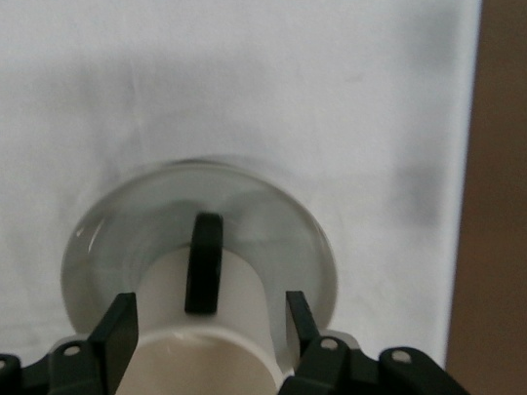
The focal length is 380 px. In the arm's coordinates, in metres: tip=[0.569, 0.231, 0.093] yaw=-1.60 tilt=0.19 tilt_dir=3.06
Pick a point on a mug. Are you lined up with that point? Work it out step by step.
Mug: pixel (233, 324)
Going straight down, the gripper lands at: (213, 284)
Gap right in the picture ≈ 0.010 m
Gap up in the picture ≈ -0.026 m
Picture right, in the arm's axes = (cos(yaw), sin(yaw)) = (cos(-1.60), sin(-1.60)) = (-0.029, -1.000)
Picture up, in the arm's axes = (-sin(yaw), cos(yaw)) = (1.000, -0.029)
Move = gap right · picture right + gap up · picture up = 0.010 · (-0.029, -1.000) + (-0.026) · (1.000, -0.029) = (-0.026, -0.009) m
Target = tip + move = (0.569, 0.231) + (-0.026, -0.009) = (0.543, 0.222) m
Distance to move = √((-0.026)² + (-0.009)²) = 0.028 m
Lined up (within 0.02 m)? 0.028 ≥ 0.02, so no
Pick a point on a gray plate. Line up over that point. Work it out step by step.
Gray plate: pixel (116, 237)
Going straight down, the gripper lands at: (213, 284)
Gap right in the picture ≈ -0.067 m
Gap up in the picture ≈ -0.009 m, after correcting for the viewing angle (in raw pixels, the point is above the landing spot)
Picture right, in the arm's axes = (cos(yaw), sin(yaw)) = (cos(-1.60), sin(-1.60)) = (-0.029, -1.000)
Picture up, in the arm's axes = (-sin(yaw), cos(yaw)) = (1.000, -0.029)
Move = gap right · picture right + gap up · picture up = -0.067 · (-0.029, -1.000) + (-0.009) · (1.000, -0.029) = (-0.007, 0.067) m
Target = tip + move = (0.569, 0.231) + (-0.007, 0.067) = (0.562, 0.298) m
Distance to move = √((-0.007)² + 0.067²) = 0.067 m
Lined up to begin with (within 0.02 m)? 0.067 ≥ 0.02, so no
